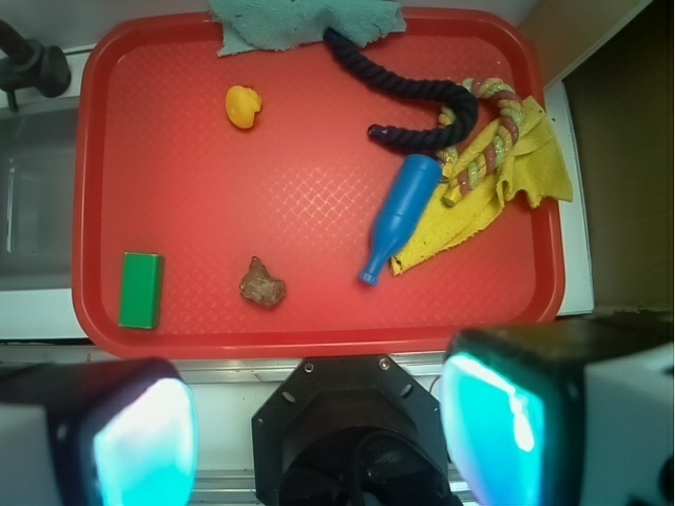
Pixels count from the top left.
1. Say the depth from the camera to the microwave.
I can't see the microwave here.
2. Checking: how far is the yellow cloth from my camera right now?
11.5 inches
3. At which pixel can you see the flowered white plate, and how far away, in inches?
The camera can't see the flowered white plate from here.
